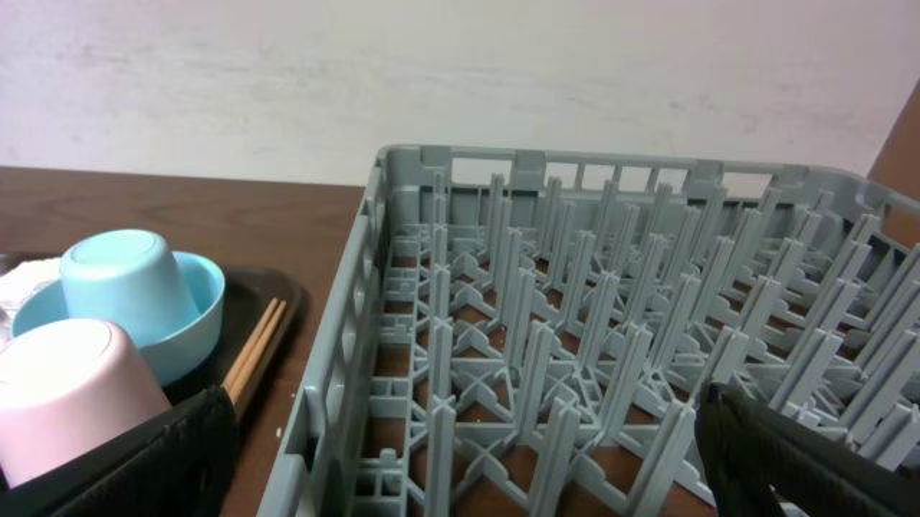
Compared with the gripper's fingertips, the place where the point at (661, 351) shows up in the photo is higher.
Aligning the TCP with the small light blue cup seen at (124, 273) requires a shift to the left.
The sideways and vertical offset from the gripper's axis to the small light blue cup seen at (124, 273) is 0.192 m to the left and 0.049 m down.
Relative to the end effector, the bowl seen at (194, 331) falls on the left.
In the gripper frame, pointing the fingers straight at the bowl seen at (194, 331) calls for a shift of 0.166 m to the left and 0.093 m down.
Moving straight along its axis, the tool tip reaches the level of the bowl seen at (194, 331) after 0.174 m.
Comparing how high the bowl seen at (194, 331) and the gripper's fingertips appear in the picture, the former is higher.
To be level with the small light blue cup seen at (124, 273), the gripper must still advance 0.165 m.
